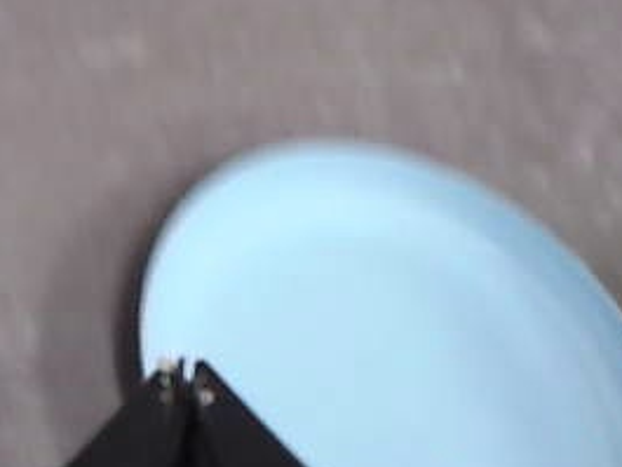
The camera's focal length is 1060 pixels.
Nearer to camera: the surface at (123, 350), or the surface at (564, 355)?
surface at (123, 350)
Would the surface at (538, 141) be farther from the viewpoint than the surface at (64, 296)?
yes
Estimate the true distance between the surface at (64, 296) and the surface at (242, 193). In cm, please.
8.2
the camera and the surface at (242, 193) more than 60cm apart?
no
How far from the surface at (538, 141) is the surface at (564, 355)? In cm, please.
13.6
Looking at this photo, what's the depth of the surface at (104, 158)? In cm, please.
40.8
